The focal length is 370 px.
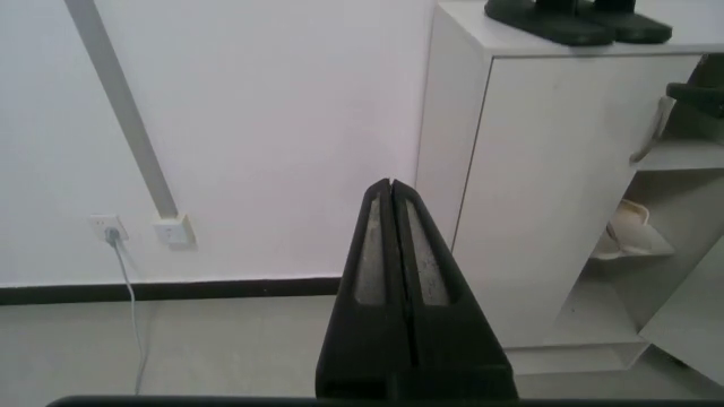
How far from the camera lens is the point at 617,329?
0.812 metres

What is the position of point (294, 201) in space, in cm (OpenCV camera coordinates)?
(-14.2, -1.3, 82.6)

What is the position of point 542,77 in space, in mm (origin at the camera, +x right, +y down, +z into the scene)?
(207, -146, 405)

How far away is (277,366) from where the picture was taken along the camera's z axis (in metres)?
0.875

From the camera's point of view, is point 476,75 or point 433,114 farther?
point 433,114

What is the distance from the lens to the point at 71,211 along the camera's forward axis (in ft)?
2.657

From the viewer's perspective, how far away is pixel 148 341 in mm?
910

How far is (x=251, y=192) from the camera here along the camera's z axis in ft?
2.642

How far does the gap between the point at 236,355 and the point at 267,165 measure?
479 mm

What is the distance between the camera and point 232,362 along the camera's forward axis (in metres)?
0.880

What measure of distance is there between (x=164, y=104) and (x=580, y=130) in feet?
2.251

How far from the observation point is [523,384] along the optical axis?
0.850 meters

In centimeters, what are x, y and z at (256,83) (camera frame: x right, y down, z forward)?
(-18.6, -22.8, 66.8)

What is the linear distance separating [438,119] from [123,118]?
573 mm

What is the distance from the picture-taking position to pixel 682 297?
684 millimetres

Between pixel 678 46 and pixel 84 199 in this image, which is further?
pixel 84 199

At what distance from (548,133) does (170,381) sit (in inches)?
36.46

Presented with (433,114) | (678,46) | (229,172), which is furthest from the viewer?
(229,172)

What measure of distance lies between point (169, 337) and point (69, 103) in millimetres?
581

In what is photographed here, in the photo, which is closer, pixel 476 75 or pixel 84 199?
pixel 476 75

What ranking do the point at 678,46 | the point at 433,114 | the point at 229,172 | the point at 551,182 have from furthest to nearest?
the point at 229,172 > the point at 433,114 > the point at 551,182 > the point at 678,46

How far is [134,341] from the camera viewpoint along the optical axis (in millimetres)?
910

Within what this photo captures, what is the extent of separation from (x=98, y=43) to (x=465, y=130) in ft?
2.020
